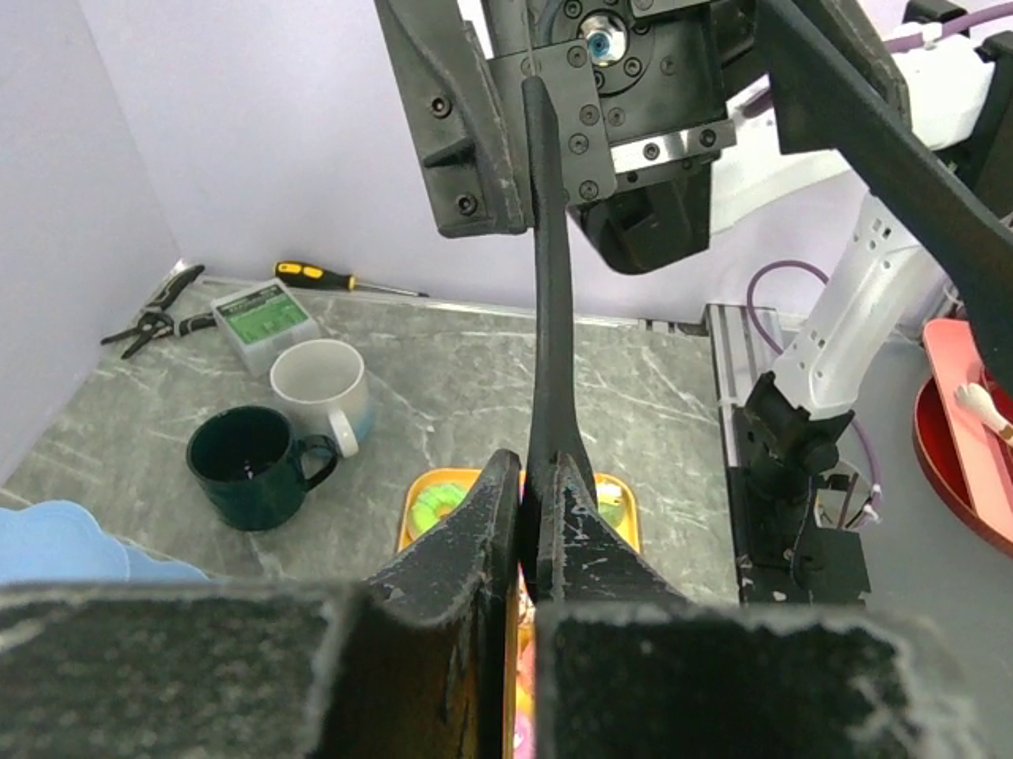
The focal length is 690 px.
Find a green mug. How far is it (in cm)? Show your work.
Location: (244, 451)
Edges: (207, 420), (301, 502)
Size in pixels = √((301 - 207)² + (502 - 420)²) = 125 px
True size ≈ 11.3 cm
Depth = focal length × true size / size in pixels = 690 × 11.3 / 125 = 62.4 cm
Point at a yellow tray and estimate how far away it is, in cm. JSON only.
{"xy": [453, 475], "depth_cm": 69.1}
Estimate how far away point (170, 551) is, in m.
0.615
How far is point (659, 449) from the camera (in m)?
0.742
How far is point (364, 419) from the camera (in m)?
0.697
